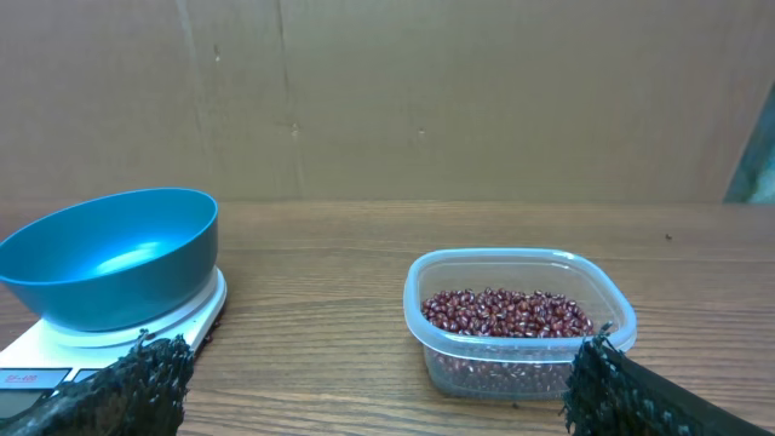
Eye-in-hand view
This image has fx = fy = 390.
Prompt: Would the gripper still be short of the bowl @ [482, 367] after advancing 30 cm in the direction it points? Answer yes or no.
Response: no

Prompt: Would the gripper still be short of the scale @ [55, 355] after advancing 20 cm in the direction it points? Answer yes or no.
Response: no

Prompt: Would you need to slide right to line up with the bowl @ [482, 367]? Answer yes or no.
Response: yes

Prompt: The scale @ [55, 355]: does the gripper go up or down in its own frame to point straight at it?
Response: The gripper should go down.

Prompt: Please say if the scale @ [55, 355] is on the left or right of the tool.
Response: Hmm, left.

